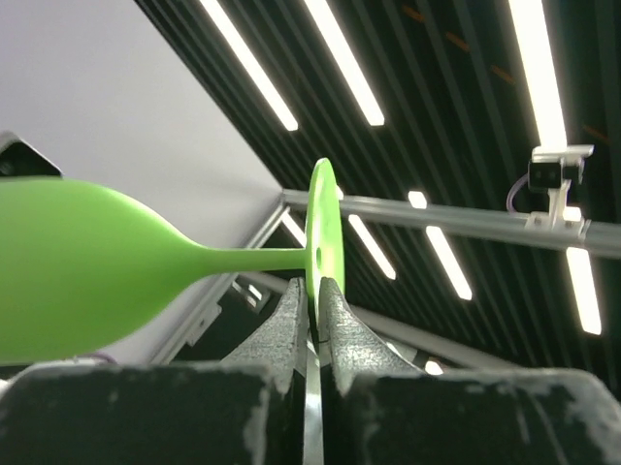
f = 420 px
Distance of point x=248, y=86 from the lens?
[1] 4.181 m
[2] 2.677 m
2
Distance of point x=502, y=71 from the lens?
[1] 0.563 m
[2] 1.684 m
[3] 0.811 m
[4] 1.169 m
2
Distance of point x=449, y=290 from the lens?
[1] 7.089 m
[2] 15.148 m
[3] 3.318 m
3
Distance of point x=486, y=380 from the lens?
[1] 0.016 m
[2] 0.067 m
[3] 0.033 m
3
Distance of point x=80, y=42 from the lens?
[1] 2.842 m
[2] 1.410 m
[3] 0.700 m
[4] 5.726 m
3
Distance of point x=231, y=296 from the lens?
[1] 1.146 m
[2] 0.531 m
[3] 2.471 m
1
